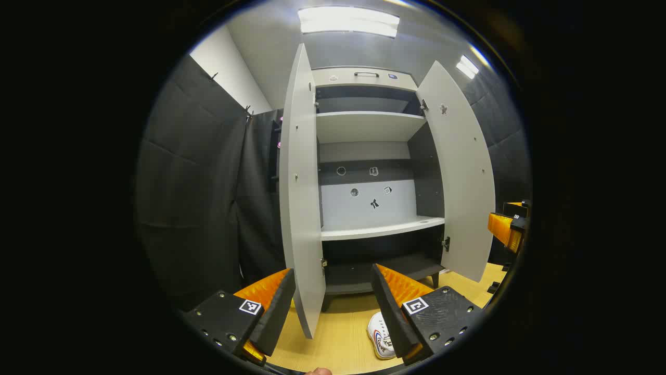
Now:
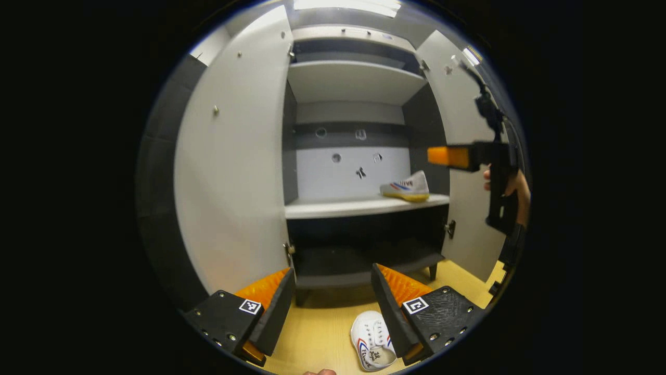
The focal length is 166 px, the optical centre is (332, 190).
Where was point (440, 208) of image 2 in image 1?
[437, 227]
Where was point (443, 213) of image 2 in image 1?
[440, 232]
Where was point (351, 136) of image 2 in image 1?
[366, 173]
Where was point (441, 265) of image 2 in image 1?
[442, 274]
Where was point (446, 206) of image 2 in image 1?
[442, 226]
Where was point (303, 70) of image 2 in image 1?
[326, 118]
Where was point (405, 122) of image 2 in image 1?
[410, 156]
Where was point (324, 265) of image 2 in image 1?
[347, 276]
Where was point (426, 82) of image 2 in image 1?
[426, 121]
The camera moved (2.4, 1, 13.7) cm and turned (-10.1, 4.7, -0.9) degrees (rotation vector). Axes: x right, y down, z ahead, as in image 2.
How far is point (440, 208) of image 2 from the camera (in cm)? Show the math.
Same point in image 1: (437, 227)
Lens distortion: too large to triangulate
Depth ≈ 42.0 cm
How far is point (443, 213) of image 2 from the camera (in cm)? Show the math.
Same point in image 1: (440, 232)
Lens distortion: too large to triangulate
Depth ≈ 40.9 cm
